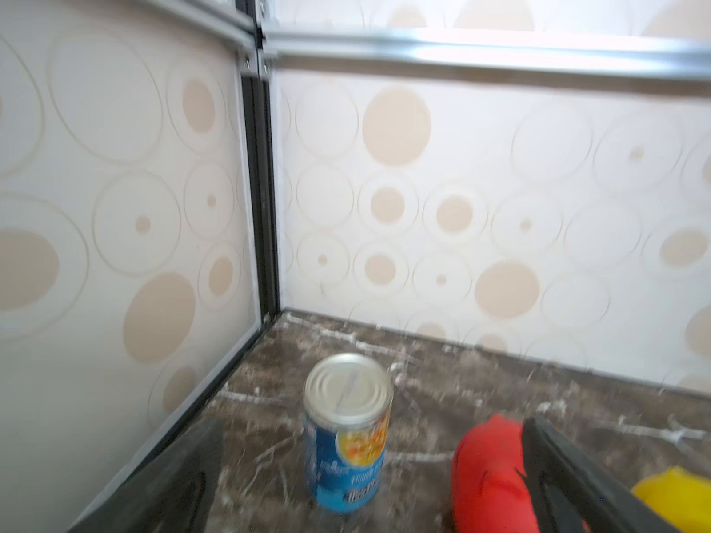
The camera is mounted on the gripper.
Input: please estimate depth for the surface at (629, 409)
In inches, please. Roughly is fine. Spell it out.
Output: Sixteen inches.
Input: Which is further off, the surface at (93, 292) or the surface at (24, 400)?
Output: The surface at (93, 292).
Input: At what distance from the camera does the surface at (102, 65) appear in inches? Roughly is fine. Spell it out.
Output: Eleven inches.
Input: Say the depth of the surface at (496, 295). In inches, please. Roughly is fine. Spell it out.
Output: Twenty inches.
Input: Find the distance between the surface at (588, 50) and the camera. In inches, please. Roughly is fine. Spell it out.
Output: Fourteen inches.
Input: Work out how far the surface at (425, 317) is from the surface at (24, 400). In inches, please. Roughly is fine. Spell it out.
Output: Twenty inches.
Input: How much distance separates the camera from the surface at (425, 317) in inches? Roughly is fine. Spell it out.
Output: Twenty-two inches.
Input: Tell me the distance between the surface at (102, 65) and the surface at (93, 292). In inches, please. Roughly is fine. Spell it out.
Output: Eight inches.
